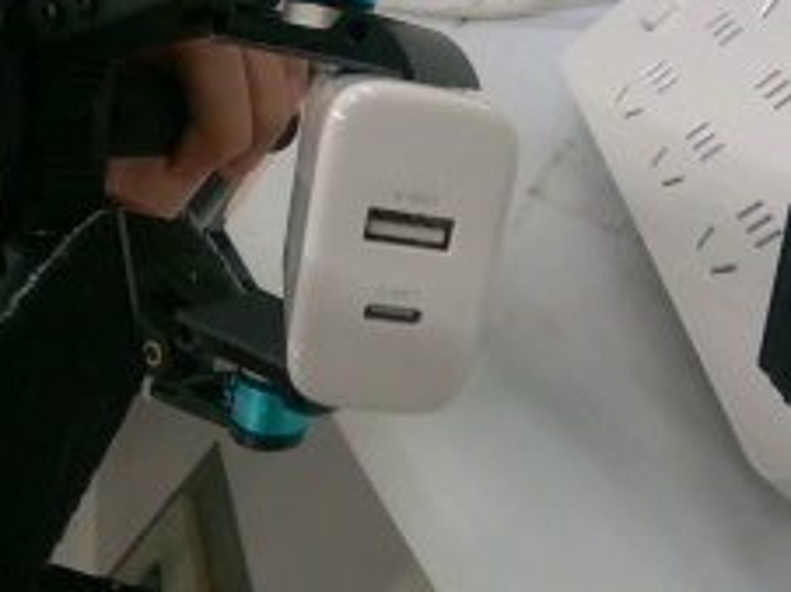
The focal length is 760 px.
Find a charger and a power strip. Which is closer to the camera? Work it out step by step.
Charger: pixel (404, 173), depth ≈ 10.3 cm
Power strip: pixel (761, 103), depth ≈ 23.1 cm
Compare the depths: 10.3 < 23.1
Closer: charger
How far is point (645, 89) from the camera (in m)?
0.274
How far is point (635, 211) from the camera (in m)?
0.247
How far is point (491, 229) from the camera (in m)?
0.106
